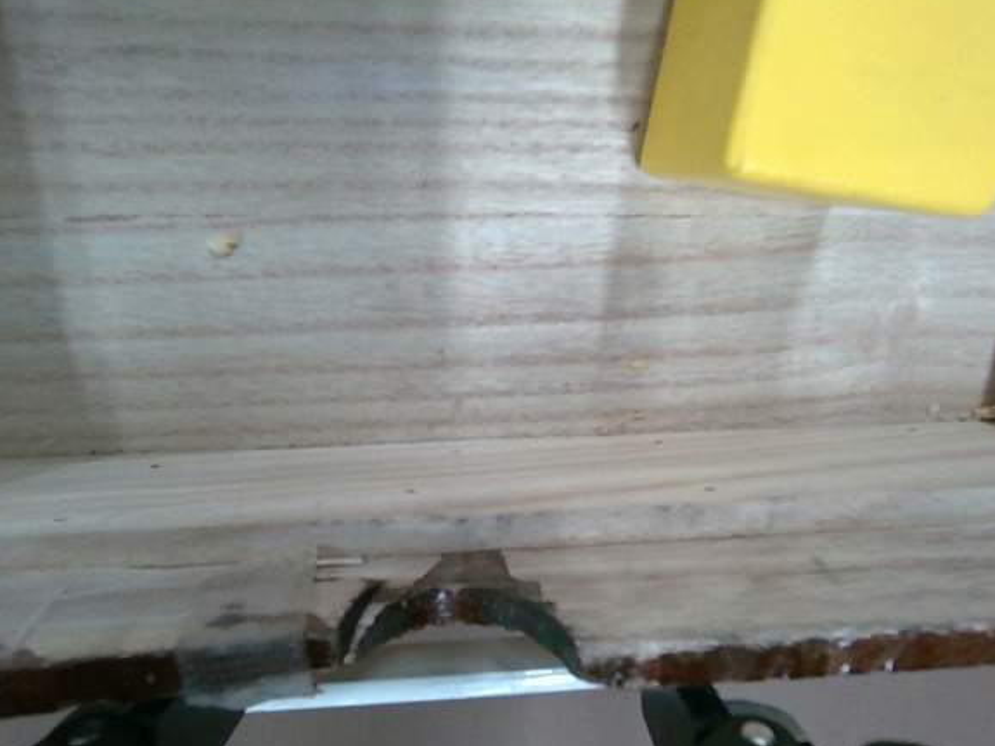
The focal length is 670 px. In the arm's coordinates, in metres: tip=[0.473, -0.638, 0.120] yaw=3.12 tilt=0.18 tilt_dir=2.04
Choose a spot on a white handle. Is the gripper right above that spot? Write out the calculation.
White handle: at (430, 682)
Spot straight below the gripper: (443, 602)
Offset right in the picture ≈ -0.003 m
Offset up in the picture ≈ 0.016 m (measured in the arm's xy plane; from this camera angle, the point appears below the landing spot)
Picture right, in the arm's axes = (cos(yaw), sin(yaw)) = (cos(3.12), sin(3.12)) = (-1.000, 0.022)
Picture up, in the arm's axes = (-sin(yaw), cos(yaw)) = (-0.022, -1.000)
Move = offset right × picture right + offset up × picture up = -0.003 × (-1.000, 0.022) + 0.016 × (-0.022, -1.000) = (0.003, -0.016) m
Target = tip + move = (0.473, -0.638) + (0.003, -0.016) = (0.476, -0.654) m
Distance to move = √(0.003² + (-0.016)²) = 0.016 m
Lined up (within 0.02 m)? 0.016 < 0.02, so yes
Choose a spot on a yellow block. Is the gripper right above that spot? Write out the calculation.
Yellow block: at (847, 85)
Spot straight below the gripper: (443, 602)
Offset right in the picture ≈ 0.069 m
Offset up in the picture ≈ 0.124 m
Picture right, in the arm's axes = (cos(yaw), sin(yaw)) = (cos(3.12), sin(3.12)) = (-1.000, 0.022)
Picture up, in the arm's axes = (-sin(yaw), cos(yaw)) = (-0.022, -1.000)
Move = offset right × picture right + offset up × picture up = 0.069 × (-1.000, 0.022) + 0.124 × (-0.022, -1.000) = (-0.072, -0.122) m
Target = tip + move = (0.473, -0.638) + (-0.072, -0.122) = (0.401, -0.760) m
Distance to move = √((-0.072)² + (-0.122)²) = 0.142 m
Lined up (within 0.02 m)? 0.142 ≥ 0.02, so no
